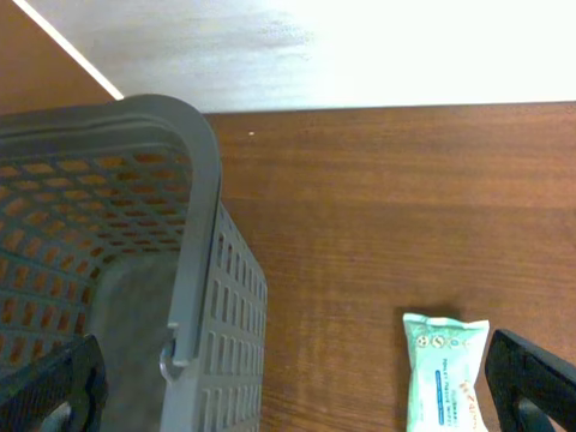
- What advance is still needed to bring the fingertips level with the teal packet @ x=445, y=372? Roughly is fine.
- 21cm
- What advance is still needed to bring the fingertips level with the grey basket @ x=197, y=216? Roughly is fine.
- 13cm
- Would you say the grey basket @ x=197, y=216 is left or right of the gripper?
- Left
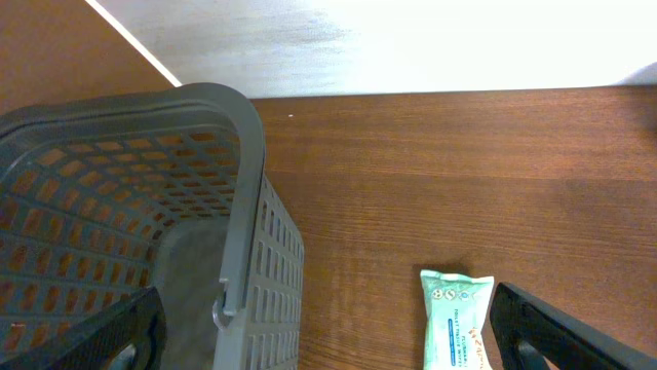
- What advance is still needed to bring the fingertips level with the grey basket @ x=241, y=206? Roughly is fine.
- 12cm
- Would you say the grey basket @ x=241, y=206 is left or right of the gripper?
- Left
